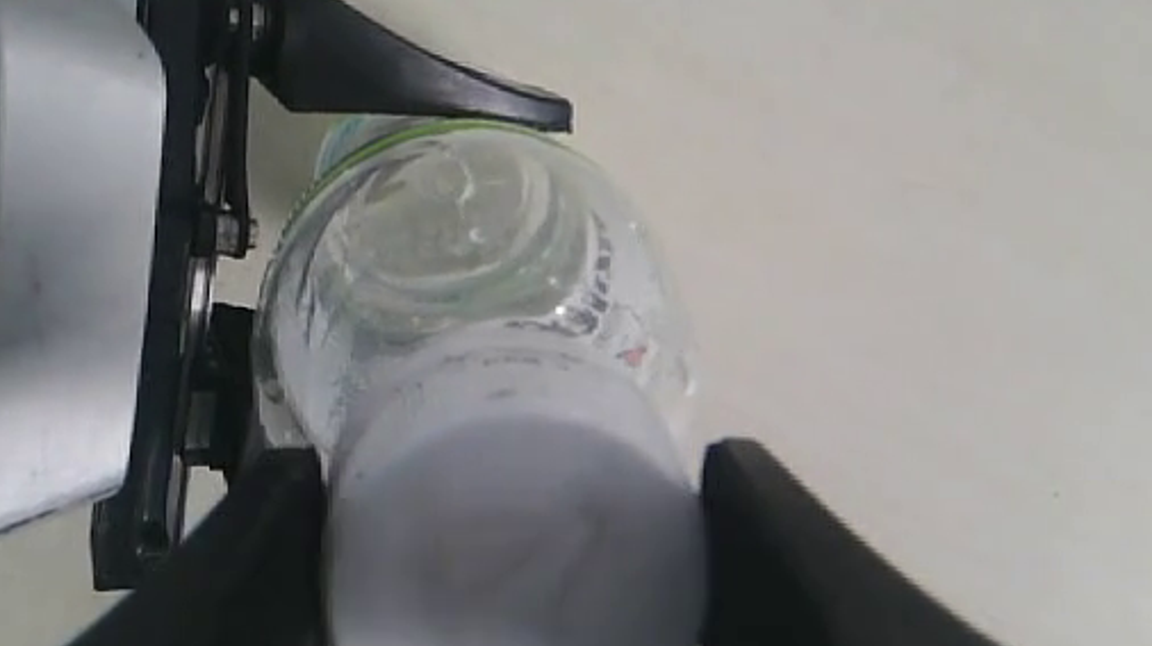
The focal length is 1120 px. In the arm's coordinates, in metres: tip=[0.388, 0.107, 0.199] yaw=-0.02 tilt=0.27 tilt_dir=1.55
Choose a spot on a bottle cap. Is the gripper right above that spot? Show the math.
Bottle cap: pixel (513, 569)
Going straight down, the gripper lands at: (512, 530)
Gap right in the image ≈ 0.000 m
Gap up in the image ≈ 0.004 m
Image right, in the arm's axes = (cos(yaw), sin(yaw)) = (cos(-0.02), sin(-0.02)) = (1.000, -0.020)
Image up, in the arm's axes = (-sin(yaw), cos(yaw)) = (0.020, 1.000)
Move = gap right * image right + gap up * image up = 0.000 * (1.000, -0.020) + 0.004 * (0.020, 1.000) = (0.000, 0.004) m
Target = tip + move = (0.388, 0.107) + (0.000, 0.004) = (0.388, 0.111) m
Distance to move = sqrt(0.000^2 + 0.004^2) = 0.004 m
Lined up (within 0.02 m)? 0.004 < 0.02, so yes
